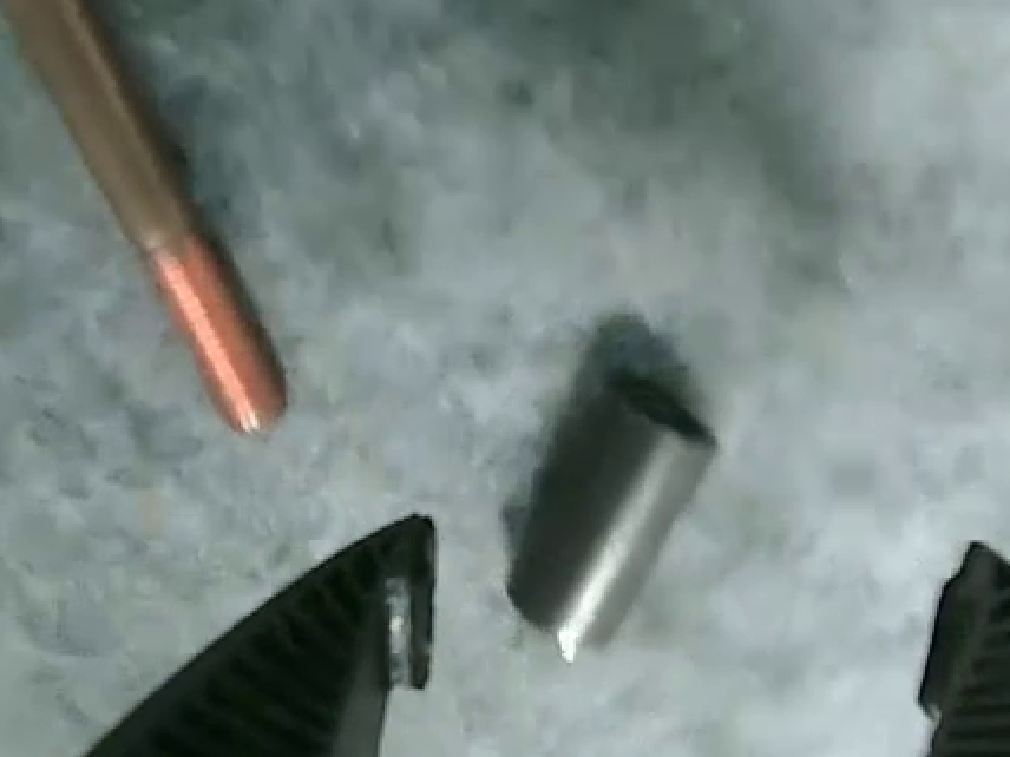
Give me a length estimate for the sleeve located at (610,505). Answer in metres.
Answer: It measures roughly 0.038 m.
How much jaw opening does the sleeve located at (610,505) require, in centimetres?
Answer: Something like 2.0 cm.
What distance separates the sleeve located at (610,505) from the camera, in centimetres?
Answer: Somewhere near 14.3 cm.
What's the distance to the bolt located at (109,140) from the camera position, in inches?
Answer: Around 5.2 in.
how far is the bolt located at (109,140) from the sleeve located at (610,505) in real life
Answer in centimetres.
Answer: My estimate is 7.9 cm.
